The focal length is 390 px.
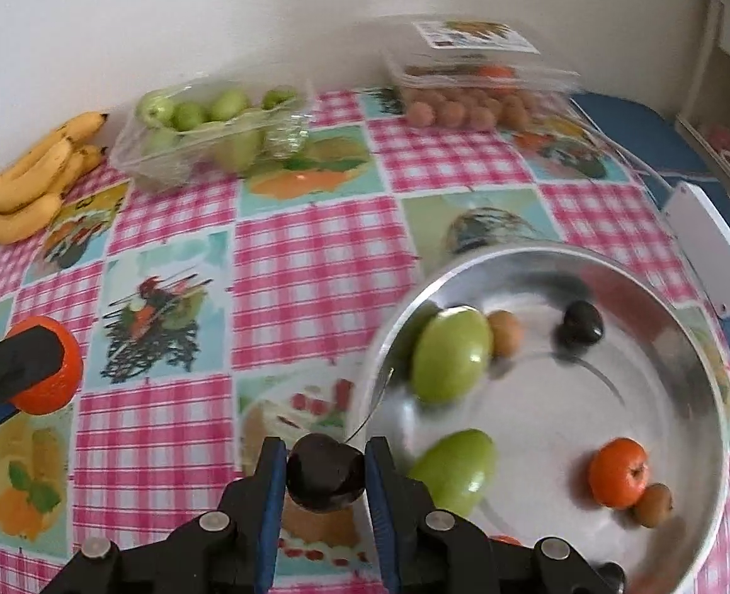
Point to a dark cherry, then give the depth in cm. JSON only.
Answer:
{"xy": [324, 473], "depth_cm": 11.5}

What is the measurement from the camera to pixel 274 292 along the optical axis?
0.254 metres

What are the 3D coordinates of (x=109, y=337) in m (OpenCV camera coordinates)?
(-0.191, 0.025, 0.244)

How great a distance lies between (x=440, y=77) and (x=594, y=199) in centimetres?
16.6

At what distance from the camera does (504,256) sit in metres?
0.222

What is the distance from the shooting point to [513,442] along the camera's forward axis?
0.635 feet

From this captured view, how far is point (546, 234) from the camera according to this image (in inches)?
10.70

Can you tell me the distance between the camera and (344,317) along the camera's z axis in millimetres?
242

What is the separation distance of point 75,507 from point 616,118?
26.52 inches

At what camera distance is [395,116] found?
0.370m

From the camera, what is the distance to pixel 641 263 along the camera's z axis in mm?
257

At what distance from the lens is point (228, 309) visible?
249 millimetres

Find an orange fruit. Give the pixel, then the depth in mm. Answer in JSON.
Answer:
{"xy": [617, 471], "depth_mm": 153}

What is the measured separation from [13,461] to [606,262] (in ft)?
1.500

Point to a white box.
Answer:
(713, 251)

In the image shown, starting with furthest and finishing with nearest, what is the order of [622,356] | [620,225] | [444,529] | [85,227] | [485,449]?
[85,227] → [620,225] → [622,356] → [485,449] → [444,529]

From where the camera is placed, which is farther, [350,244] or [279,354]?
[350,244]

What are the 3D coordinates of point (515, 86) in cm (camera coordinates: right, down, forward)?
(13.5, -18.6, 28.5)

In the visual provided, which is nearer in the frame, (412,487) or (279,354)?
(412,487)

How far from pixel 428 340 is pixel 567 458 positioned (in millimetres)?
109
